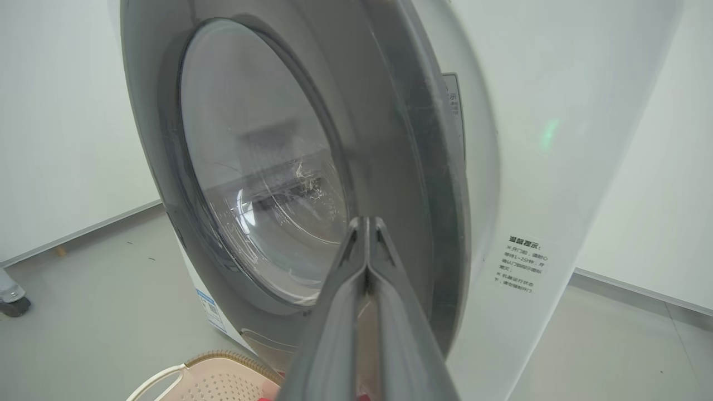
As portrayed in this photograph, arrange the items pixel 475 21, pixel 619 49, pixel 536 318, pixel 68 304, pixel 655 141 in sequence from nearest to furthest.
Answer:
1. pixel 619 49
2. pixel 475 21
3. pixel 536 318
4. pixel 655 141
5. pixel 68 304

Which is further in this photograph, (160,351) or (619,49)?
(160,351)

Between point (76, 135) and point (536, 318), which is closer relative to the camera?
point (536, 318)

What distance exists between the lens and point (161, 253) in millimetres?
933

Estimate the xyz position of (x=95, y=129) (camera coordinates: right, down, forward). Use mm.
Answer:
(-798, -284, 795)

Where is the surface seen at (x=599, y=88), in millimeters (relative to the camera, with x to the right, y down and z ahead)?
(134, -74, 144)

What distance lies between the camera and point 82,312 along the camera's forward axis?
699mm

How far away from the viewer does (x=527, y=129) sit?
0.18 metres

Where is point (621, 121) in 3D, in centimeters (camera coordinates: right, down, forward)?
(14.7, -5.6, 14.4)

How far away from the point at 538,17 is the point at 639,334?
2.788ft

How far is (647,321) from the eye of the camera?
65.5cm

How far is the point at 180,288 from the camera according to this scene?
2.572ft

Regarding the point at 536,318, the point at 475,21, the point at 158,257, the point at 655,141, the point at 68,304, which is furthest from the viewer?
the point at 158,257

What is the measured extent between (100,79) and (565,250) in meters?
1.18

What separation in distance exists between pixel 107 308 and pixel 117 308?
0.083ft

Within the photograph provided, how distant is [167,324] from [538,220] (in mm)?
815

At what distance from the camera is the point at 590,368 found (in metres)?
0.56

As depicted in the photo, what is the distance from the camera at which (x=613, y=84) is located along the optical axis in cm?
14.0

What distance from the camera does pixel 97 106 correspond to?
2.591ft

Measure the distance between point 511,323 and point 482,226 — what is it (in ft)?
0.30

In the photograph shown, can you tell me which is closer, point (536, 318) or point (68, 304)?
point (536, 318)

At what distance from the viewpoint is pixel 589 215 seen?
17.0cm

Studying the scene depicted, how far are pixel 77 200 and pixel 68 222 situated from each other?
0.08 metres
